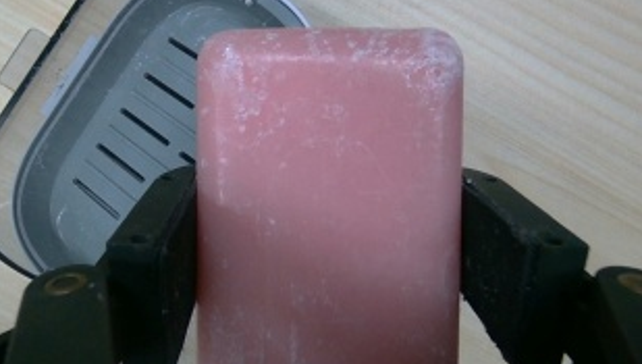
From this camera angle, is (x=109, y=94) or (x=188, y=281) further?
(x=109, y=94)

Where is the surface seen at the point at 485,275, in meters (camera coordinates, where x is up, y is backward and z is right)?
(-0.017, -0.085, 0.030)

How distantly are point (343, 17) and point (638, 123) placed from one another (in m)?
0.140

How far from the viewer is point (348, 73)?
3.18 inches

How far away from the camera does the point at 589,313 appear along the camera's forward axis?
0.229ft

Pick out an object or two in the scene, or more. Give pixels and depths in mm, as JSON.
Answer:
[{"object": "pink soap bar", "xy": [327, 223], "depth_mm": 83}, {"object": "grey soap dish", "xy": [107, 161], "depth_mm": 167}]

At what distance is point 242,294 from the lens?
8.4 cm

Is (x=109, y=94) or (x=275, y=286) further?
(x=109, y=94)

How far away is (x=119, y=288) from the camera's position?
0.068 meters

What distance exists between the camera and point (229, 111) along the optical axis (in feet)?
0.267

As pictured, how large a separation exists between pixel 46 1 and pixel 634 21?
0.860 ft

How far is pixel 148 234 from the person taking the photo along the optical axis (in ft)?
0.231

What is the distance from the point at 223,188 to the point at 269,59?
0.98 inches

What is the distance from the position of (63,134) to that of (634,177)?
242mm

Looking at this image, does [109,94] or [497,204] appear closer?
[497,204]

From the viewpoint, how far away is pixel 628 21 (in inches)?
8.22

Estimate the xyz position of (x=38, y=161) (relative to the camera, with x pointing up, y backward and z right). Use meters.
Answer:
(0.008, -0.158, -0.104)

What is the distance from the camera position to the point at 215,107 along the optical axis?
0.267ft
